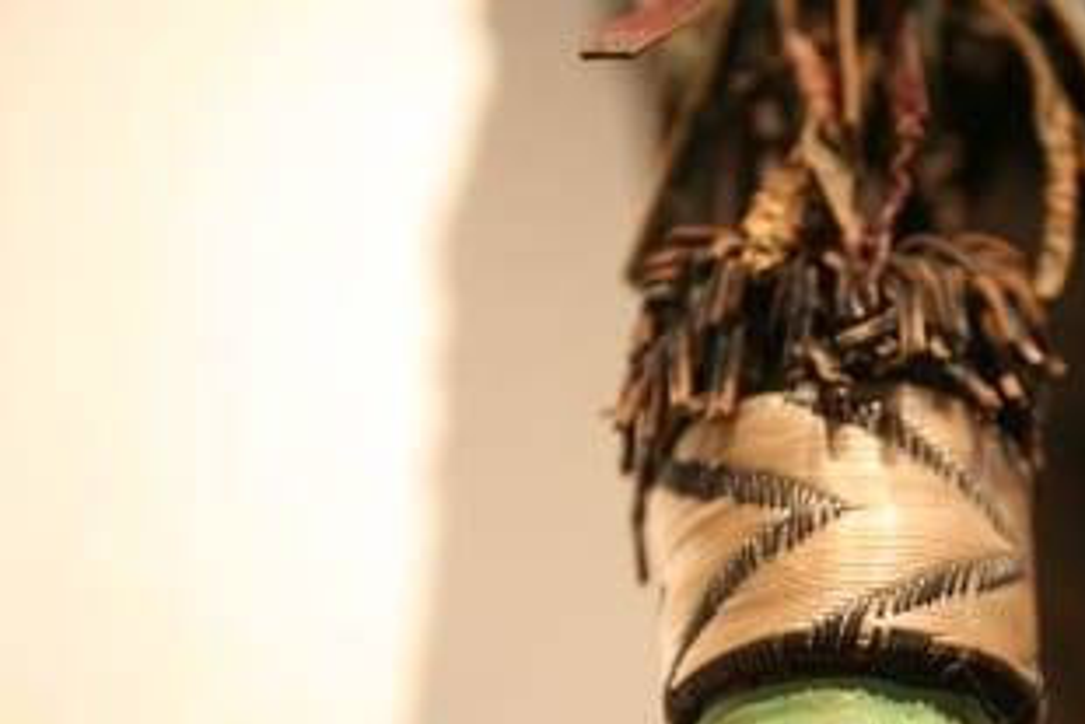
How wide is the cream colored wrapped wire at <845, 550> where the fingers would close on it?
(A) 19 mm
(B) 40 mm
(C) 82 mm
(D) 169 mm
(C)
